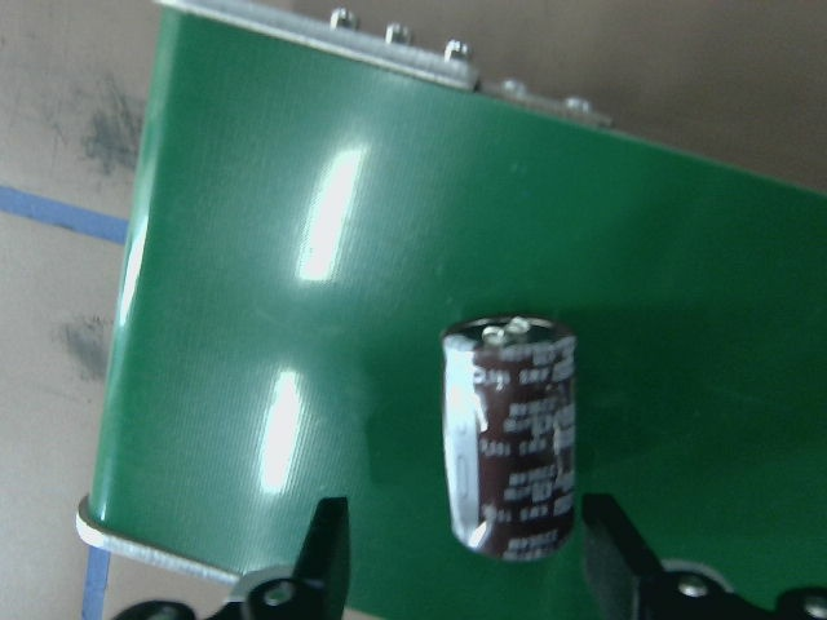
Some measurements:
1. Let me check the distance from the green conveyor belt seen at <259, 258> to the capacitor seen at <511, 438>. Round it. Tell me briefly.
Roughly 8 centimetres.
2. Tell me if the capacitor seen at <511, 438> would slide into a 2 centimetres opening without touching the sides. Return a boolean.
false
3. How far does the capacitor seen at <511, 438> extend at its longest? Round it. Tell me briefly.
Roughly 6 centimetres.
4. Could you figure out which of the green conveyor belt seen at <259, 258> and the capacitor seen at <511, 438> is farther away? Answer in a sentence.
The green conveyor belt, it's more distant.
